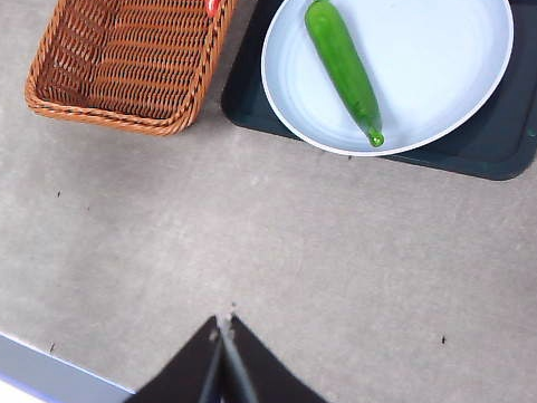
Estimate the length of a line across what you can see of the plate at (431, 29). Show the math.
Physical span ≈ 19.5 cm
Edge pixels: (261, 60), (508, 60)
Span in pixels = 508 − 261 = 247 px
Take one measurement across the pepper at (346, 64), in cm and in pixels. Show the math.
Physical span ≈ 2.7 cm
Edge pixels: (328, 73), (359, 59)
Span in pixels = √((359 − 328)² + (73 − 59)²) = 34 px
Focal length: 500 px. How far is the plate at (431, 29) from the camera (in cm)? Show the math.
Distance = focal length × physical span / span in pixels = 500 × 19.5 / 247 = 39.5 cm
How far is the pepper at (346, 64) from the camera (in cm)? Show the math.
Distance = focal length × physical span / span in pixels = 500 × 2.7 / 34 = 39.7 cm
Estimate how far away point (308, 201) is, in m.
0.439
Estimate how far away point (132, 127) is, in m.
0.445
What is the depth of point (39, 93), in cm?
50.1
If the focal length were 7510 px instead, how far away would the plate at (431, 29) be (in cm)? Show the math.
Distance = focal length × physical span / span in pixels = 7510 × 19.5 / 247 = 592.9 cm
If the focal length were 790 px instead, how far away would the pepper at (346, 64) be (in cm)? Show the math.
Distance = focal length × physical span / span in pixels = 790 × 2.7 / 34 = 62.7 cm
